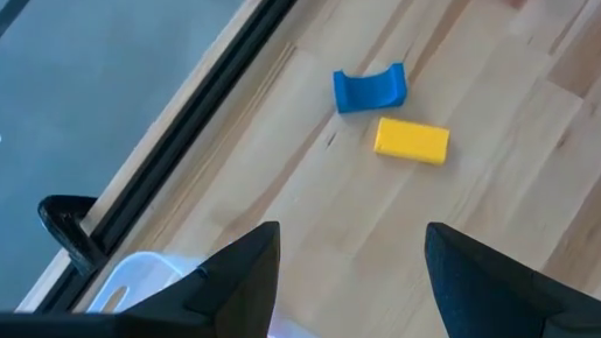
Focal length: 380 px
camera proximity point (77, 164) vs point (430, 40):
point (430, 40)
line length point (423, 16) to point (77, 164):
1.365 metres
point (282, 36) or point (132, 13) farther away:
point (132, 13)
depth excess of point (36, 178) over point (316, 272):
1.056 metres
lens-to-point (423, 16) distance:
0.355 metres
